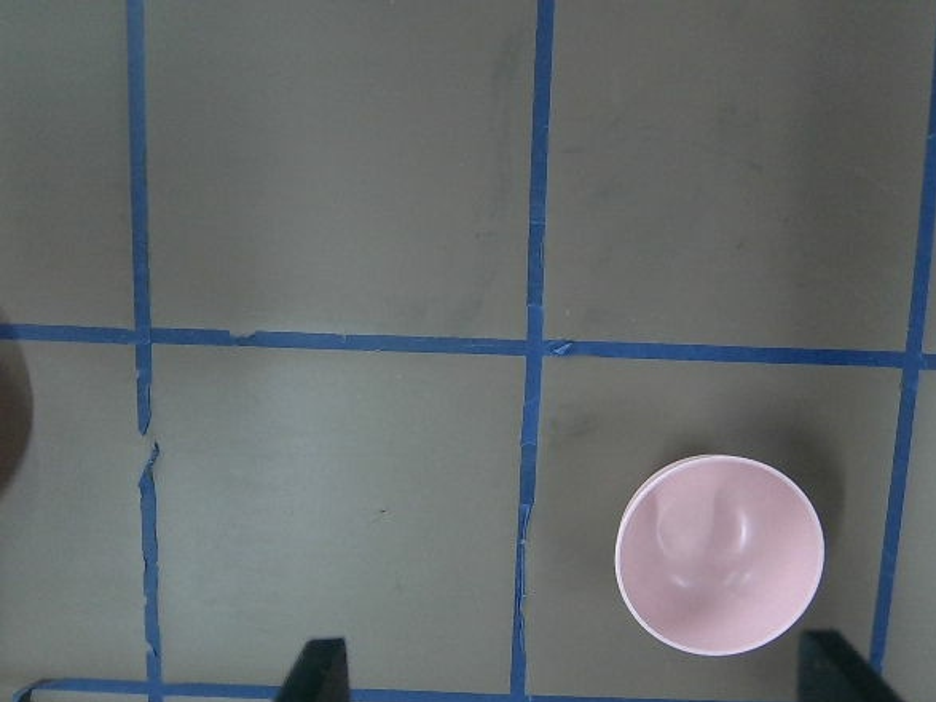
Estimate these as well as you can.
Which side of the fingers is the small pink bowl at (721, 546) on, and how far over?
Answer:
119 millimetres to the right
I need the approach-axis distance from the fingertips to the small pink bowl.
Answer:
309 millimetres
